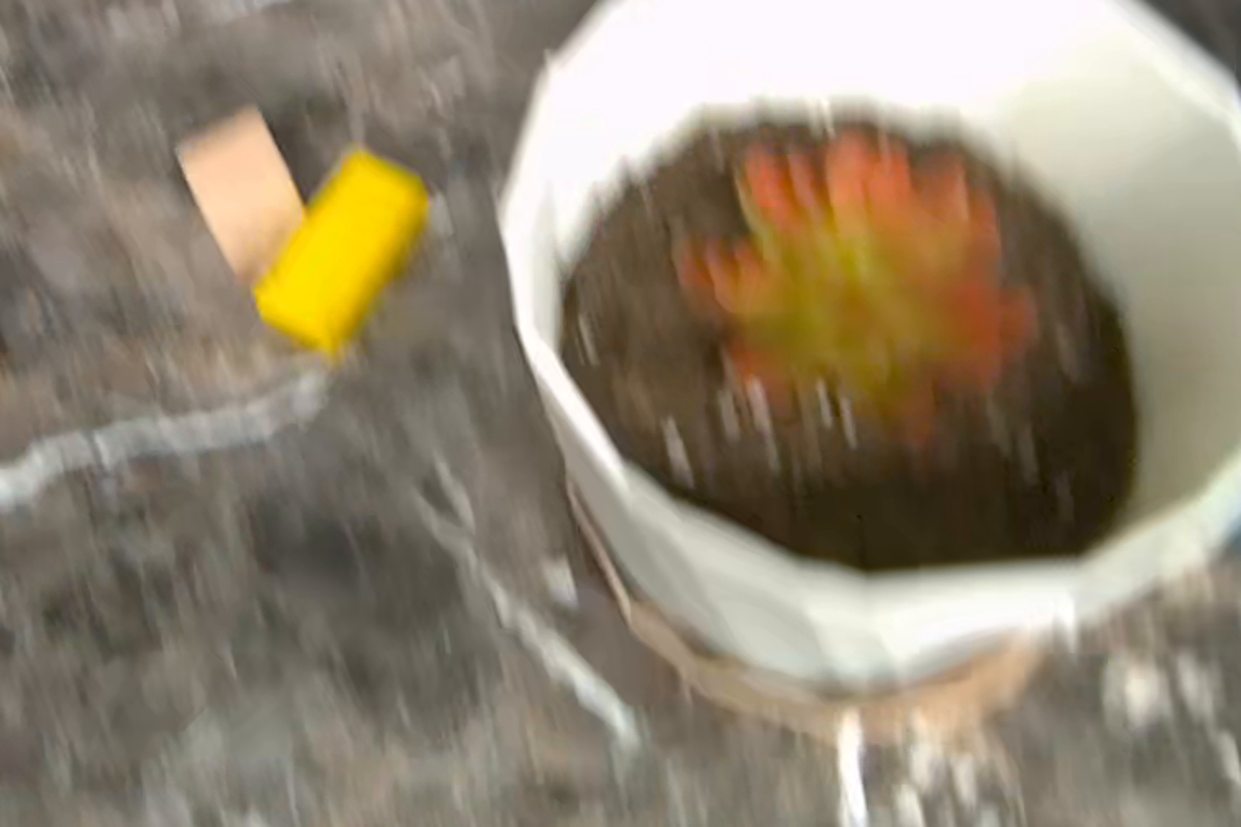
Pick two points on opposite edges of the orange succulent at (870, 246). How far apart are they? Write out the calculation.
True span ≈ 5.2 cm
Opposite edges: (825, 388), (902, 149)
Span in pixels = √((902 − 825)² + (388 − 149)²) = 251 px
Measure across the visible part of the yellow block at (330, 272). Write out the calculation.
True span ≈ 6.3 cm
Opposite edges: (289, 335), (400, 169)
Span in pixels = √((400 − 289)² + (335 − 169)²) = 200 px
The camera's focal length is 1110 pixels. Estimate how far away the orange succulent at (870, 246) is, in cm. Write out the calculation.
Distance = focal length × true span / span in pixels = 1110 × 5.2 / 251 = 23.0 cm
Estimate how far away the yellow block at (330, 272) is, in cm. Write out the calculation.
Distance = focal length × true span / span in pixels = 1110 × 6.3 / 200 = 35.0 cm
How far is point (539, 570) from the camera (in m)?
0.305
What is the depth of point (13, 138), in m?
0.407
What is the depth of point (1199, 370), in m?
0.209
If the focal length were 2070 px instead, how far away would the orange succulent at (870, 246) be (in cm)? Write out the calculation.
Distance = focal length × true span / span in pixels = 2070 × 5.2 / 251 = 42.9 cm
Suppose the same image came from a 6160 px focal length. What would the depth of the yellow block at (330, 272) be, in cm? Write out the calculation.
Distance = focal length × true span / span in pixels = 6160 × 6.3 / 200 = 194.0 cm
